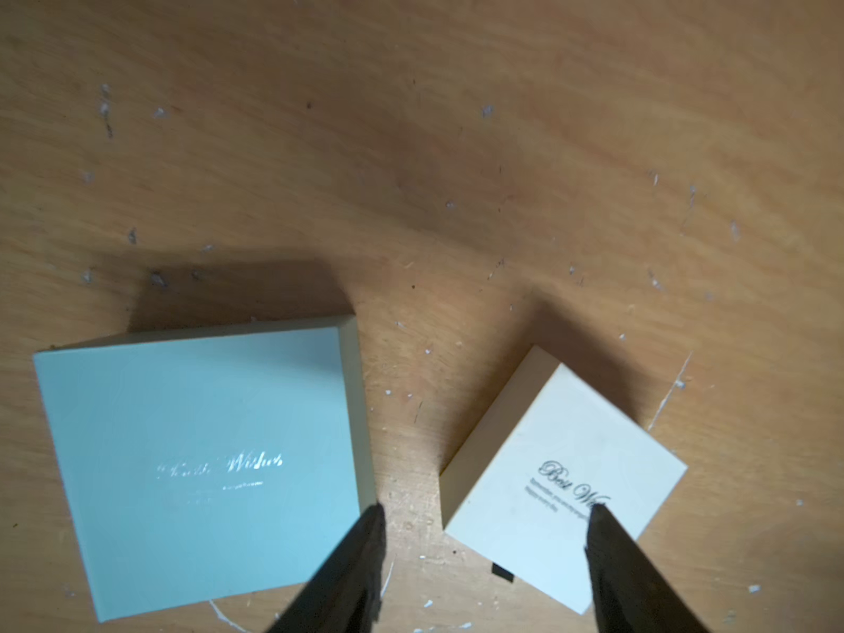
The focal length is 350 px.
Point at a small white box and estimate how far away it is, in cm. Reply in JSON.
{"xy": [556, 453], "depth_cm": 14.8}
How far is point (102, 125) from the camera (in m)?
0.137
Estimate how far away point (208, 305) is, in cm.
15.1
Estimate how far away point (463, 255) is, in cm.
16.6
